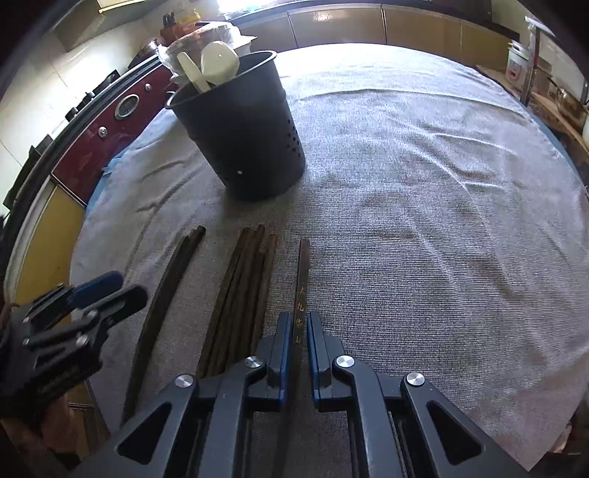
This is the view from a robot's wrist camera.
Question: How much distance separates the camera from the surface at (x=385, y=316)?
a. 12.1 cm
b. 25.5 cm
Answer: a.

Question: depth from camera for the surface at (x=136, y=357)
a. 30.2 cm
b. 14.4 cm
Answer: b.

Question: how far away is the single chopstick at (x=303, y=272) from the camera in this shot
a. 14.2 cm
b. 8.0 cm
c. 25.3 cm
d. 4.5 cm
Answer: a.

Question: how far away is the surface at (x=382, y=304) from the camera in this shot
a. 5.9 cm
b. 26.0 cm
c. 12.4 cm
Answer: c.

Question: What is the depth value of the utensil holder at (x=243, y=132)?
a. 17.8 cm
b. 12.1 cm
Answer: b.

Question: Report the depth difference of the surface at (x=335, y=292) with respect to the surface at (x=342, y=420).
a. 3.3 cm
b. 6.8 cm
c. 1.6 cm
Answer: a.

